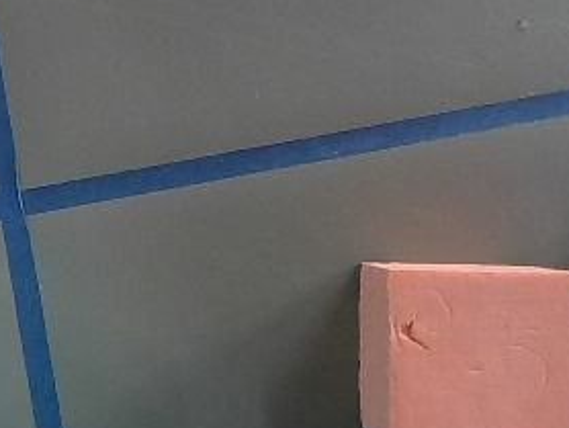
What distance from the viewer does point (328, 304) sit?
368 mm

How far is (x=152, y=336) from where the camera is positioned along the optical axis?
1.187 ft

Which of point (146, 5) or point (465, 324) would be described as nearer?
point (465, 324)

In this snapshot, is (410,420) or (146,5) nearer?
(410,420)

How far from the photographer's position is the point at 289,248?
0.367 meters

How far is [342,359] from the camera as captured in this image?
369mm

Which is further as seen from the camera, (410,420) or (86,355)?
(86,355)

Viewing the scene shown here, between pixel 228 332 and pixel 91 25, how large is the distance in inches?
5.07

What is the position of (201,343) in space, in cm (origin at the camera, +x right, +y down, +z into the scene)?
(-3.2, 4.9, 36.4)

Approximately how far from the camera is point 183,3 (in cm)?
36.2

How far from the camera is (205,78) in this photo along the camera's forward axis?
363 mm

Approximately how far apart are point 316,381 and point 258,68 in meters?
0.121

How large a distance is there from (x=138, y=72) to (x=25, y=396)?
0.424 ft

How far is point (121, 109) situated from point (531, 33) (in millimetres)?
162

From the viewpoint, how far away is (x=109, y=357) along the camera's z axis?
0.360m

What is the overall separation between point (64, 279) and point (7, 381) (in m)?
0.043

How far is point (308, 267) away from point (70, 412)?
10.5 centimetres

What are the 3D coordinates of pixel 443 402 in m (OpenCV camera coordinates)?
(0.049, 0.059, 0.310)

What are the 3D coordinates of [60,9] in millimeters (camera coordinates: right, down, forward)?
(-86, -79, 357)

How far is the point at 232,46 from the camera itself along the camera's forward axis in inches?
14.34

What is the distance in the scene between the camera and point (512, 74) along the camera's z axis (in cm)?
37.5
